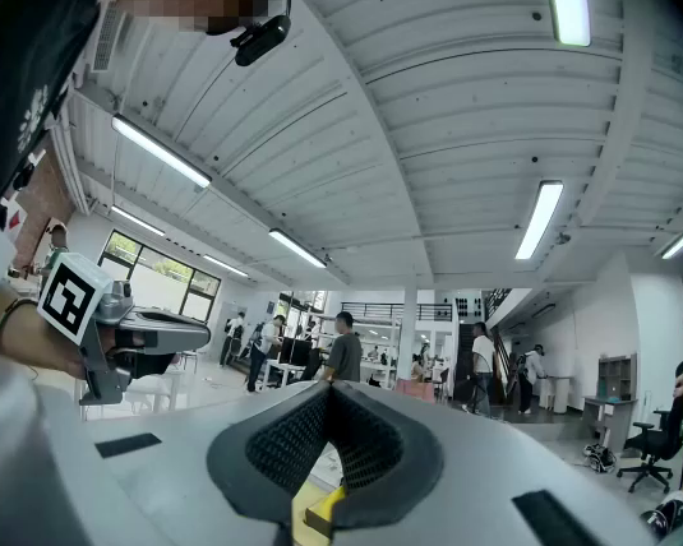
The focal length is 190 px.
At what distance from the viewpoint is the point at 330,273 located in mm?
4089

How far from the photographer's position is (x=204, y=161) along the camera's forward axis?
6.240 feet

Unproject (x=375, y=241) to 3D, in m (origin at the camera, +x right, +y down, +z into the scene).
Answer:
(0.536, -0.489, 3.003)

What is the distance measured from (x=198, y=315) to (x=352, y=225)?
516.1 centimetres

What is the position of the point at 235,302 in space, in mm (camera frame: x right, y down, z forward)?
(-3137, 859, 5238)

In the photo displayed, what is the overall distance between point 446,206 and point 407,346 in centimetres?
249.7

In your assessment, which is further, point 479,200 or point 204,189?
point 204,189

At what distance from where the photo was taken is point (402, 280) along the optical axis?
3944 millimetres

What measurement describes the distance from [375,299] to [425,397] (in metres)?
3.440

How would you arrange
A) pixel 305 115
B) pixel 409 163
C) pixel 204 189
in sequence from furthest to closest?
pixel 204 189
pixel 409 163
pixel 305 115

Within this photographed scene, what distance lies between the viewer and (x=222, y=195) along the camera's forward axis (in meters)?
2.196

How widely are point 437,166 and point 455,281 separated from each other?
8.224 ft

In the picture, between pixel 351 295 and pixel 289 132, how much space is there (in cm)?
491.2

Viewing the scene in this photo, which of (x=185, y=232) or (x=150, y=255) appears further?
(x=150, y=255)

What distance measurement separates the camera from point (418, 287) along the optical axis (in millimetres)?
3787

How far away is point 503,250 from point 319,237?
2911 mm

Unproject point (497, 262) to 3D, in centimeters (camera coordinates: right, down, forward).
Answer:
(257.5, -21.8, 277.1)

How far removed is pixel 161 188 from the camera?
2.348m

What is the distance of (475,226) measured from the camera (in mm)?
2198

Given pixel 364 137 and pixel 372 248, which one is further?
pixel 372 248

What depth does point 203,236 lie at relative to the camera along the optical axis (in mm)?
3701

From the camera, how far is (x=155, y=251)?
163.66 inches

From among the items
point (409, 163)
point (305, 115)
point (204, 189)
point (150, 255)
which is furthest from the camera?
point (150, 255)
